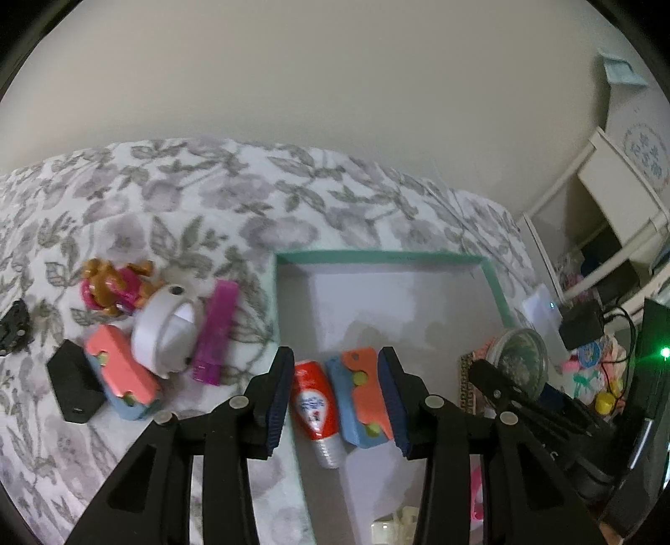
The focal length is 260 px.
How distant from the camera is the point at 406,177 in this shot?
335 mm

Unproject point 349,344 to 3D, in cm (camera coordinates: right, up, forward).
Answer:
(1.2, -4.4, 19.7)

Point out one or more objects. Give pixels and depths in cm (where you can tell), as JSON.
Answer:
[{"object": "purple comb", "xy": [216, 331], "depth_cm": 16.9}, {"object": "pink-and-gold toy", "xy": [113, 289], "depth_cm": 13.8}, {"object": "orange-and-blue block", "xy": [363, 390], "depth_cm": 16.2}, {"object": "red tube", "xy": [315, 403], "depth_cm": 15.1}, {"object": "black charger", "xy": [76, 386]}, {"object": "black hair clip", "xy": [13, 327]}]

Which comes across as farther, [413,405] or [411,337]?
[411,337]

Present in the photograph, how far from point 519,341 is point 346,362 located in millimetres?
137

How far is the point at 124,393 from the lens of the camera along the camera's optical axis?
11.9 centimetres

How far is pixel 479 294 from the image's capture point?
0.859 feet

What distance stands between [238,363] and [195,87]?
13.36 inches

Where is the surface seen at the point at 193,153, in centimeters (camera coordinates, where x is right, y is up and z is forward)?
(-17.6, 16.9, 25.7)

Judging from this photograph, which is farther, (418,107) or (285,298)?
(418,107)

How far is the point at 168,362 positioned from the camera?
5.68 inches

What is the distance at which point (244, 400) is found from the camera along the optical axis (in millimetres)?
75

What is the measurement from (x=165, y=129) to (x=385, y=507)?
0.502 m

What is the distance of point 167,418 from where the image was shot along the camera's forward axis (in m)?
0.061

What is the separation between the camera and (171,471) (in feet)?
0.148

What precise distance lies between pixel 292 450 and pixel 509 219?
48.3cm

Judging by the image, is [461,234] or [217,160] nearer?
[217,160]

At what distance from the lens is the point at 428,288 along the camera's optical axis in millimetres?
244
